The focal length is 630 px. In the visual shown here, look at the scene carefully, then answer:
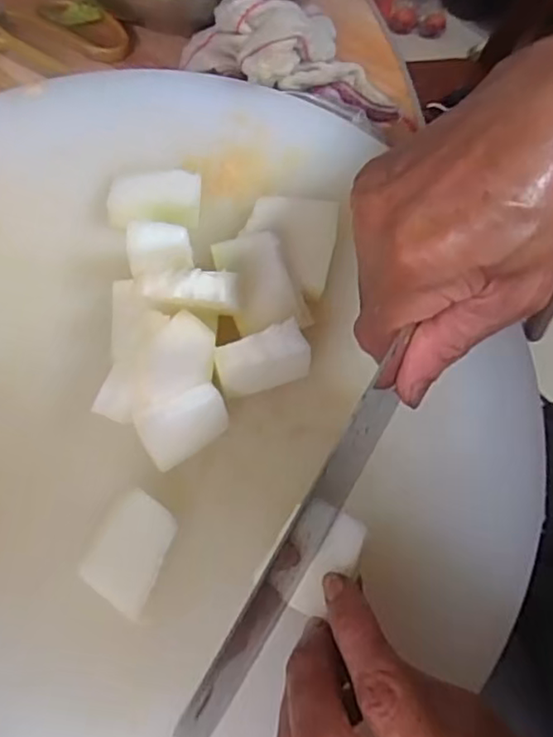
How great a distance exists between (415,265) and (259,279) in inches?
4.64

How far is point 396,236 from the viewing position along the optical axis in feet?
0.747

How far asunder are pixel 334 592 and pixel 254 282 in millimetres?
148

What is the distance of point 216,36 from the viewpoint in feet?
1.330

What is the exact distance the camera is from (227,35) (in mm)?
399

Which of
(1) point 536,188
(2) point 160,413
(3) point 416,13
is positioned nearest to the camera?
(1) point 536,188

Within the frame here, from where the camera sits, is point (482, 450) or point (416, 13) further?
point (416, 13)

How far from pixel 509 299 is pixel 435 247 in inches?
1.69

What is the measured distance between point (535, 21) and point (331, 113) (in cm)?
75.1

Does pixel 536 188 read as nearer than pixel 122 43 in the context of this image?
Yes

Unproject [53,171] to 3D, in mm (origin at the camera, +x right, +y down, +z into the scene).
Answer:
(-138, -123, 361)

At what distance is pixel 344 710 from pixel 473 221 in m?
0.173

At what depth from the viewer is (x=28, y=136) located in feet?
1.197

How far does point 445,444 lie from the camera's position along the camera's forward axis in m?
0.334

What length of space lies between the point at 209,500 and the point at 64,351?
0.110m

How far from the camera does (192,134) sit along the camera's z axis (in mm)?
382

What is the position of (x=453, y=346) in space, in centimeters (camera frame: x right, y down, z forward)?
(6.9, -1.1, 26.1)

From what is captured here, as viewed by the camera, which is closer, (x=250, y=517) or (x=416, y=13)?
(x=250, y=517)

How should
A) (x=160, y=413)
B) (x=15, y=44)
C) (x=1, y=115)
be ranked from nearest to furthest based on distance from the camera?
(x=160, y=413) → (x=1, y=115) → (x=15, y=44)

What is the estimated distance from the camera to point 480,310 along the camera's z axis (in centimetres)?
25.2

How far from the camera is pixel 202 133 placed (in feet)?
1.257

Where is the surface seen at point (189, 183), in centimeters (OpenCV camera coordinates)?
(-5.1, -11.0, 35.3)

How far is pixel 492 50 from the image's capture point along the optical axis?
0.953m
